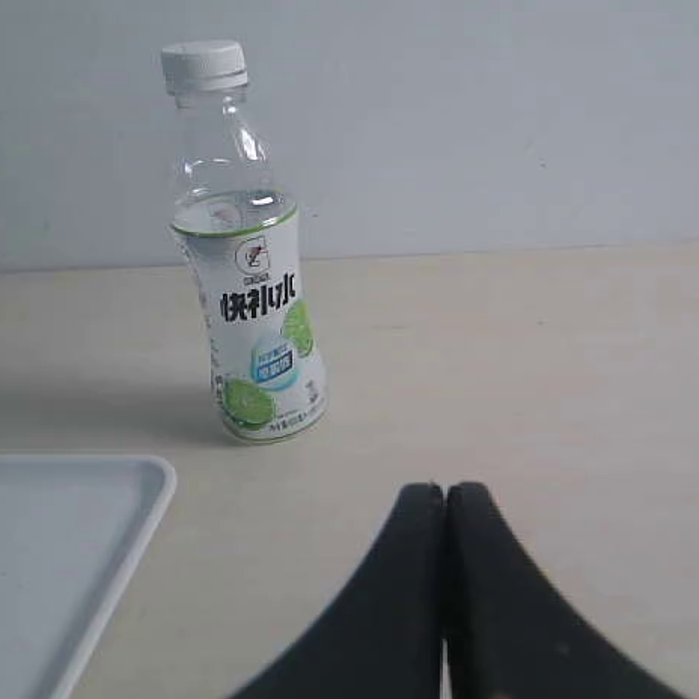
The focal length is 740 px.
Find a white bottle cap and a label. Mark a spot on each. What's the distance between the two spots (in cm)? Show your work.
White bottle cap: at (201, 67), depth ≈ 36.5 cm
Label: at (267, 362), depth ≈ 43.8 cm
Difference in the image plane ≈ 14.8 cm
Depth difference = 43.8 − 36.5 = 7.3 cm
Distance = √(difference in the image plane² + depth difference²) = √(14.8² + 7.3²) = 16.5 cm
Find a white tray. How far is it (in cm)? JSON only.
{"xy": [56, 528], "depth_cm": 39.8}
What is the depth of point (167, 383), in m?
0.521
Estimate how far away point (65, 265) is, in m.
0.711
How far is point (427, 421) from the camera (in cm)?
46.5
